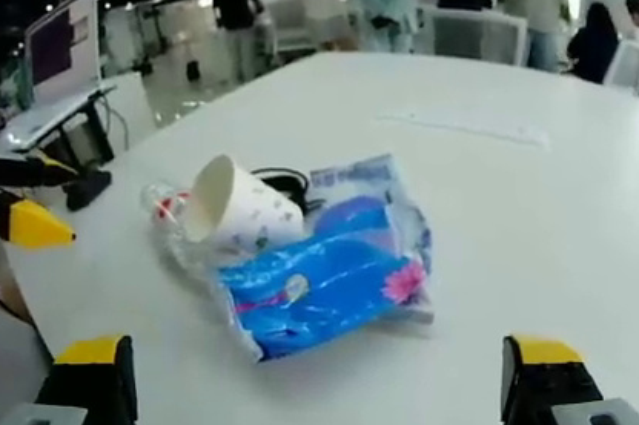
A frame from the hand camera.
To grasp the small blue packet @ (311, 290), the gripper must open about 6.6 centimetres.
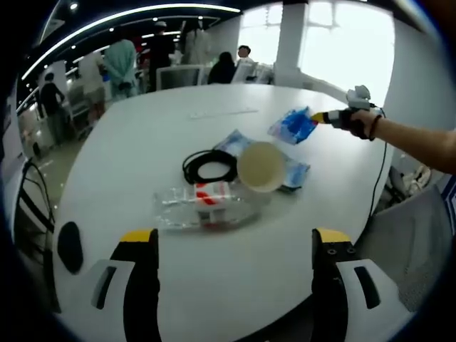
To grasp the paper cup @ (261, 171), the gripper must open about 6.8 centimetres.
